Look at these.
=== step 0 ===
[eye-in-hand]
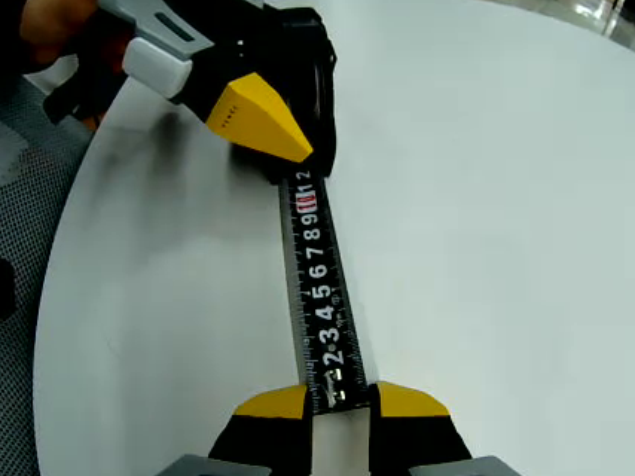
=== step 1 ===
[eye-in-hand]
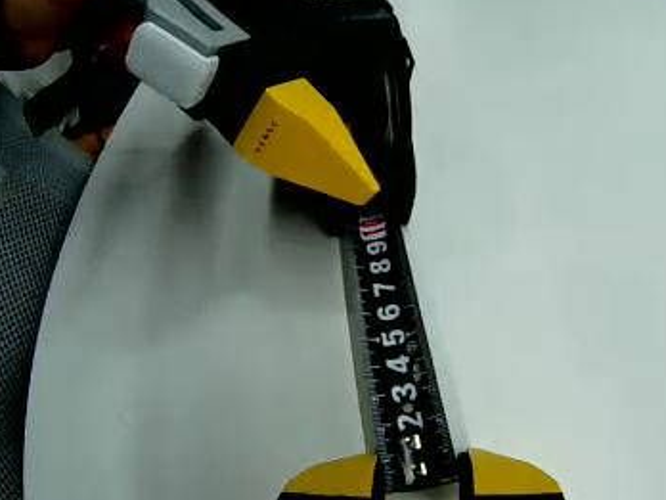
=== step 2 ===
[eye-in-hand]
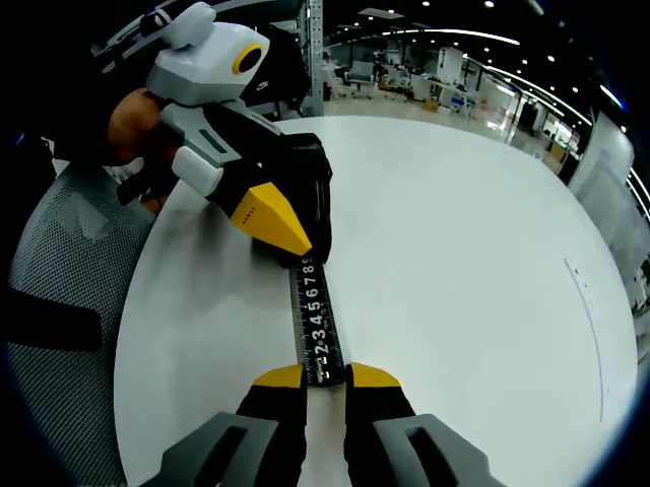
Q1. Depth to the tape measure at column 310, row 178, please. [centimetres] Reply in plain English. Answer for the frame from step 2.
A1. In camera coordinates, the tape measure at column 310, row 178 has a depth of 14.0 cm.

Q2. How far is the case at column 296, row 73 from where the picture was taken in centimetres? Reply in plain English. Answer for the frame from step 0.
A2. The distance between the lens and the case at column 296, row 73 is 15.2 cm.

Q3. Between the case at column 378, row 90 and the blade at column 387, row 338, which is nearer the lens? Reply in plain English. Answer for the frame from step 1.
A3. The nearer to the camera, of the blade at column 387, row 338 and the case at column 378, row 90, is the blade.

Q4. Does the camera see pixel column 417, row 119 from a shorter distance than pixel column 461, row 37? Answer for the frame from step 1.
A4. yes

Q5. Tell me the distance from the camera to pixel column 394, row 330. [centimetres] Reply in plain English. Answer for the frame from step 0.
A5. The estimated depth of pixel column 394, row 330 from the camera is 13.9 cm.

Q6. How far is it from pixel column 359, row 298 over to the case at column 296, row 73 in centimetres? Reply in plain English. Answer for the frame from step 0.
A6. The vector from pixel column 359, row 298 to the case at column 296, row 73 has a length of 12.0 cm.

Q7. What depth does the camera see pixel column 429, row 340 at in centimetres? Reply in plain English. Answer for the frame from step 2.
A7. The depth of pixel column 429, row 340 is 13.2 cm.

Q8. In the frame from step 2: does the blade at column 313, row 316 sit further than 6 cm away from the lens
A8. yes

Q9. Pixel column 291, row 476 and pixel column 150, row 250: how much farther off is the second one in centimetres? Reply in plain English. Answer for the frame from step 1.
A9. Measured from the camera, pixel column 150, row 250 sits behind pixel column 291, row 476 by 7.2 cm.

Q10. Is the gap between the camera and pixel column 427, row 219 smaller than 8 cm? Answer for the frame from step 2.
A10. no

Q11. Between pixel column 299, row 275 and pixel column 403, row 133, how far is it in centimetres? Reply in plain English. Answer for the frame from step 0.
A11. The vector from pixel column 403, row 133 to pixel column 299, row 275 has a length of 12.2 cm.

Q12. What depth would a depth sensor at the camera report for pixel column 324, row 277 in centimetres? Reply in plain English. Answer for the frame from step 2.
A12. Judging by eye, pixel column 324, row 277 is 14.8 cm from the camera.

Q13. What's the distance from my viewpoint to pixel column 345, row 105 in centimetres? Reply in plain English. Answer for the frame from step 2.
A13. The depth of pixel column 345, row 105 is 271.4 cm.

